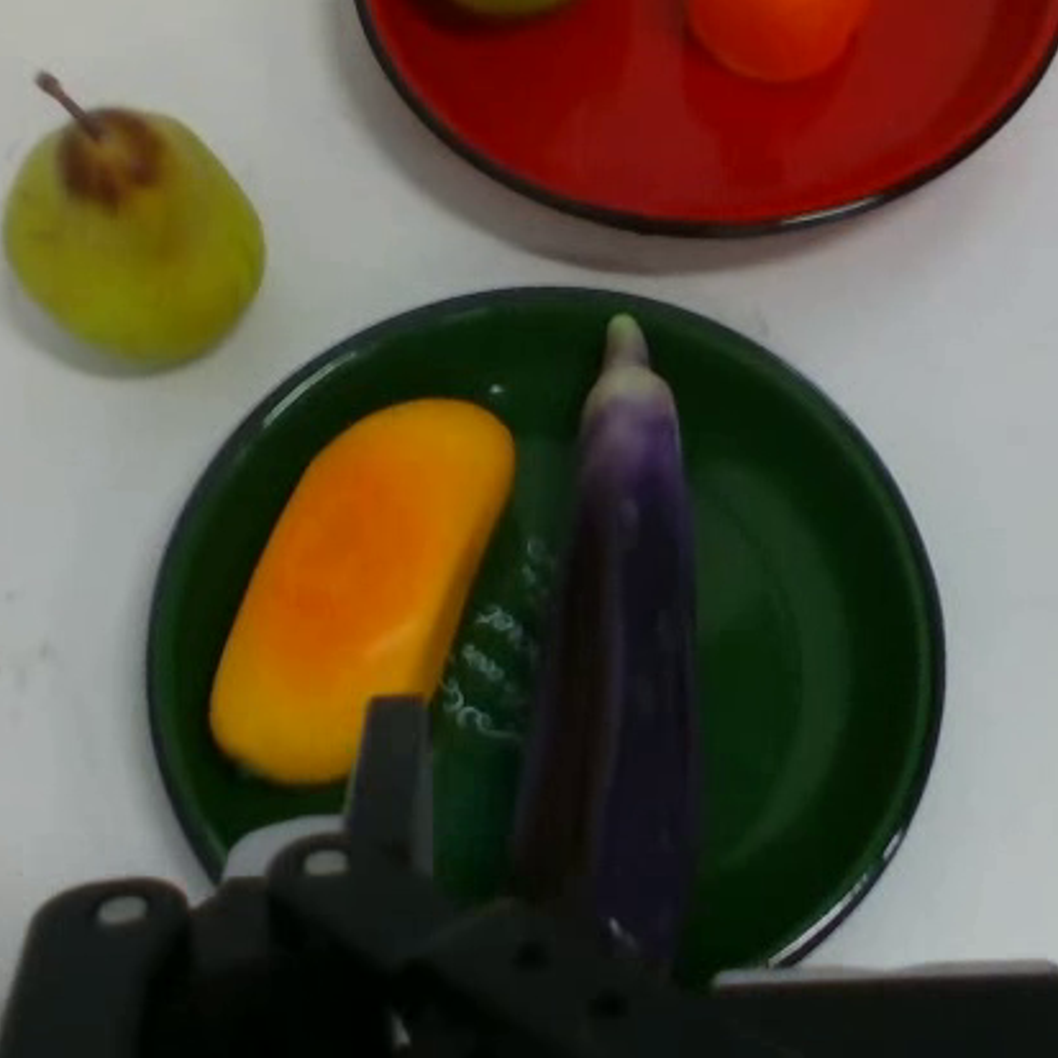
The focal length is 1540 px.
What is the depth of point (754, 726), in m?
0.447
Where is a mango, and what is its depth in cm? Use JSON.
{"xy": [359, 590], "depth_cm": 42.0}
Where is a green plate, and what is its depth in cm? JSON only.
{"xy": [823, 575], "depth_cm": 45.9}
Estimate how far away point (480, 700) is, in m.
0.458
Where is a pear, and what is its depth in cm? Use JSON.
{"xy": [134, 229], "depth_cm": 44.3}
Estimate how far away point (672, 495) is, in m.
0.438
